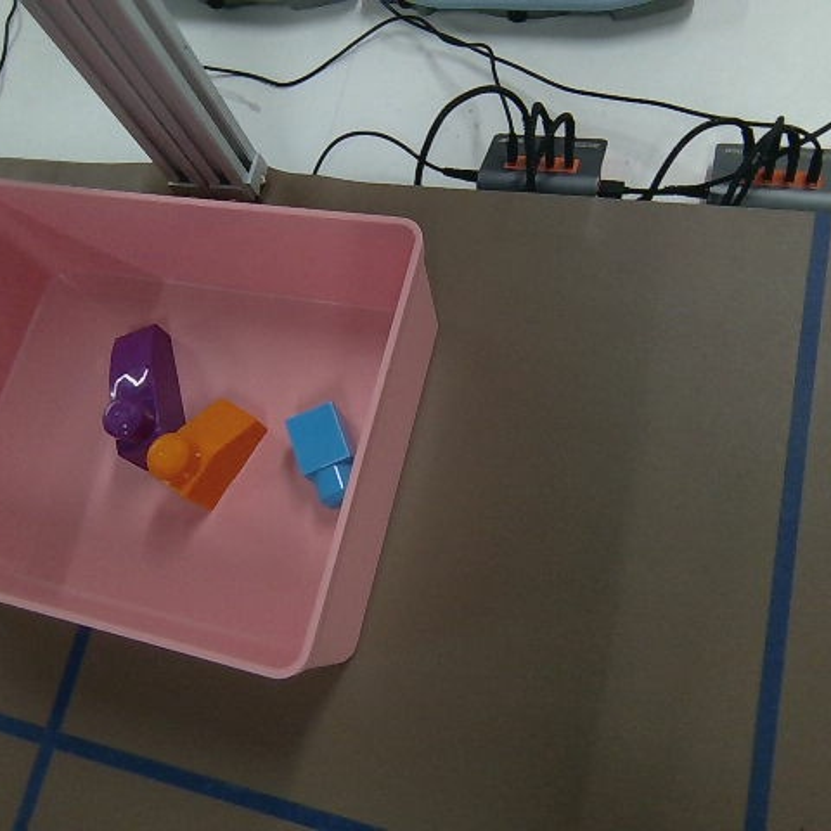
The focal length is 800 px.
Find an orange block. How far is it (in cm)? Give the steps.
Position in the image: (198, 459)
Edges: (175, 487), (233, 403)
Apparent size = sqrt((233 - 175)**2 + (487 - 403)**2) = 102 px
True size ~ 6.5 cm
Distance from the camera = focal length * true size / apparent size = 800 * 6.5 / 102 = 51.0 cm
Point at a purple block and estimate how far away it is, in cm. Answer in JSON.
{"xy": [144, 411], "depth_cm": 47.6}
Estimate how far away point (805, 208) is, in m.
0.569
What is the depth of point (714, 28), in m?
0.670
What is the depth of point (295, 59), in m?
0.762
